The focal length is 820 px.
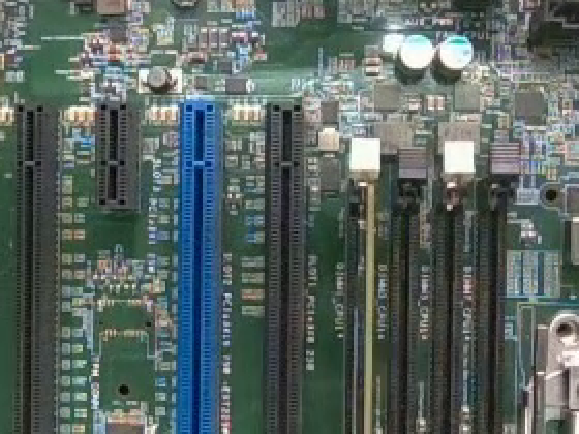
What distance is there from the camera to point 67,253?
0.20 meters

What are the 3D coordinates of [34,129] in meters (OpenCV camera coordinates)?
(-0.062, -0.021, 0.196)

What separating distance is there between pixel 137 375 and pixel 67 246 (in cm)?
3.6

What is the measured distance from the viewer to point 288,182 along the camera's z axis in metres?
0.20

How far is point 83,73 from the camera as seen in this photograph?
20.3 centimetres

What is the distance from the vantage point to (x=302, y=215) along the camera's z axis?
0.19 metres

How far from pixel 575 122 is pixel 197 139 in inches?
3.55

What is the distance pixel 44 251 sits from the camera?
199 millimetres

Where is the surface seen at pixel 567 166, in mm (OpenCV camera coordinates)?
(66, -12, 197)

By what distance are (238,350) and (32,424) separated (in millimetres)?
53

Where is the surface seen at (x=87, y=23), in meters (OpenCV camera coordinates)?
(-0.050, -0.048, 0.204)

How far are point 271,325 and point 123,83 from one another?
0.231 ft

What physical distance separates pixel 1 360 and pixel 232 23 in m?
0.10

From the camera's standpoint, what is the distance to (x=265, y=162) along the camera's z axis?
0.633ft

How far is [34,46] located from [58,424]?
0.312ft

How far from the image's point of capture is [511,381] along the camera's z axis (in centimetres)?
19.4

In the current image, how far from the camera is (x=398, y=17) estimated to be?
0.657ft

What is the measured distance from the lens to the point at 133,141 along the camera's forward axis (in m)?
0.20
